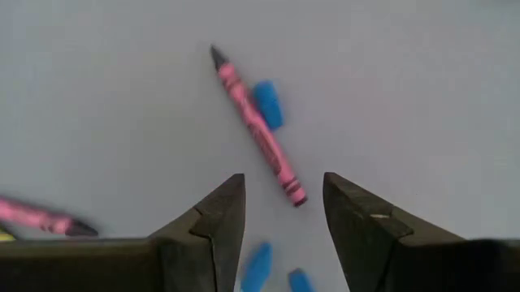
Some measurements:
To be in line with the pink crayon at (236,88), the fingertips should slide 2.3 centimetres to the left.
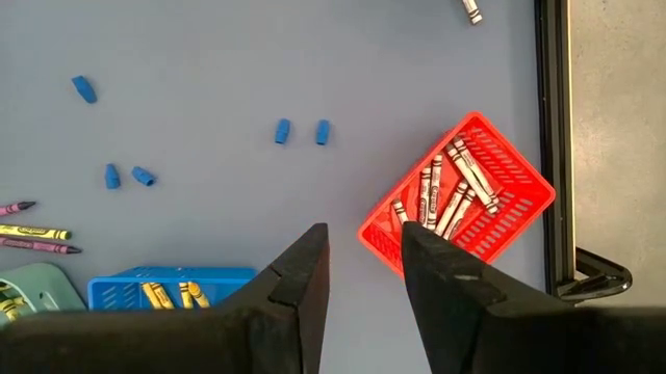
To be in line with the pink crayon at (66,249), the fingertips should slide 28.1 centimetres to the left.
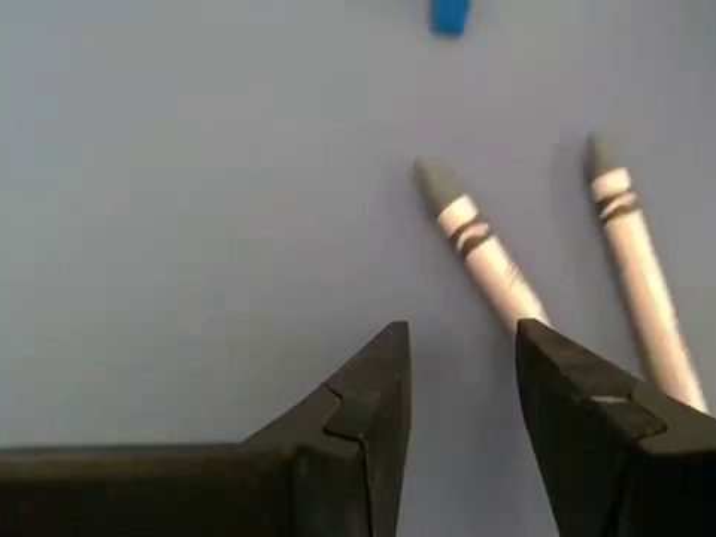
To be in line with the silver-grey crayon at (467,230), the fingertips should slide 0.2 centimetres to the right.
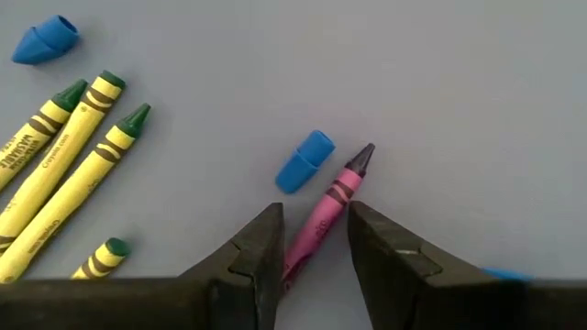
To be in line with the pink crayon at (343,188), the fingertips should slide 0.7 centimetres to the right.
